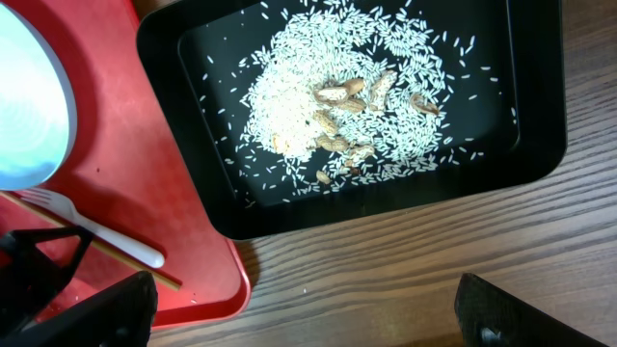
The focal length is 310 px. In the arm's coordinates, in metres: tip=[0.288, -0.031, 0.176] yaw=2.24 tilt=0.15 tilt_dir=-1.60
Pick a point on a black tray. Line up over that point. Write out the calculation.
Black tray: pixel (517, 25)
Spot straight below the gripper: (331, 146)
Gap right in the image ~ 0.125 m
Gap up in the image ~ 0.091 m
Image right, in the arm's axes = (cos(yaw), sin(yaw)) = (cos(2.24), sin(2.24)) = (-0.620, 0.784)
Image up, in the arm's axes = (-sin(yaw), cos(yaw)) = (-0.784, -0.620)
Move = gap right * image right + gap up * image up = 0.125 * (-0.620, 0.784) + 0.091 * (-0.784, -0.620) = (-0.149, 0.042) m
Goal = tip + move = (0.288, -0.031) + (-0.149, 0.042) = (0.139, 0.011) m
Length of the move = sqrt((-0.149)**2 + 0.042**2) = 0.155 m
Lined up to begin with (within 0.02 m)? 0.155 >= 0.02, so no
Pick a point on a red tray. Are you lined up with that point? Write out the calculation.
Red tray: pixel (122, 177)
Spot straight below the gripper: (331, 146)
Gap right in the image ~ -0.206 m
Gap up in the image ~ -0.041 m
Image right, in the arm's axes = (cos(yaw), sin(yaw)) = (cos(2.24), sin(2.24)) = (-0.620, 0.784)
Image up, in the arm's axes = (-sin(yaw), cos(yaw)) = (-0.784, -0.620)
Move = gap right * image right + gap up * image up = -0.206 * (-0.620, 0.784) + (-0.041) * (-0.784, -0.620) = (0.160, -0.136) m
Goal = tip + move = (0.288, -0.031) + (0.160, -0.136) = (0.448, -0.167) m
Length of the move = sqrt(0.160**2 + (-0.136)**2) = 0.210 m
Lined up (within 0.02 m)? 0.210 >= 0.02, so no
